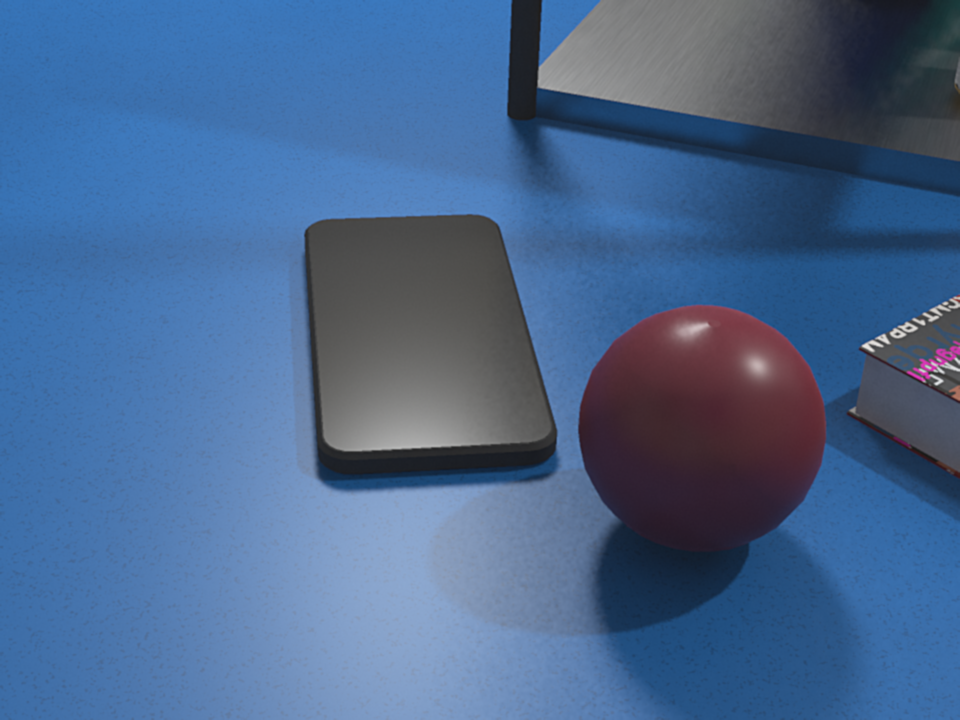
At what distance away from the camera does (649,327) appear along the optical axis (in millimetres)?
413

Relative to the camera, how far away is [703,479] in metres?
0.394

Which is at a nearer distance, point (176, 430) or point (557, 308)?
point (176, 430)

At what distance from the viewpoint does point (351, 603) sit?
411mm

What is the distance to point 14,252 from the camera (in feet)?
1.848

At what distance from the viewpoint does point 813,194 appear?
0.621 meters

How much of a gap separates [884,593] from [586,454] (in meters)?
0.089

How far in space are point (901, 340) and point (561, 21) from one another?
0.345 m

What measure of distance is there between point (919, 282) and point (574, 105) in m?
0.176

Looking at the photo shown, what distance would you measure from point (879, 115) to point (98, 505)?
376mm

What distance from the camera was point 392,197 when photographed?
1.995ft

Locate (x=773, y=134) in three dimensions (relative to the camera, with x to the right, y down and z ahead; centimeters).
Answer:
(12.0, -9.3, 64.1)

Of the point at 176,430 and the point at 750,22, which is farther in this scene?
the point at 750,22

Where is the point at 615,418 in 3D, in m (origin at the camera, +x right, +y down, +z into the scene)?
(0.035, 0.015, 0.403)

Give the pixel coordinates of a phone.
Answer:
(421, 348)

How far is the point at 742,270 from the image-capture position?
0.567 metres

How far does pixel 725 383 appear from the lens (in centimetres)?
39.4

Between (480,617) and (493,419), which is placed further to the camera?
(493,419)
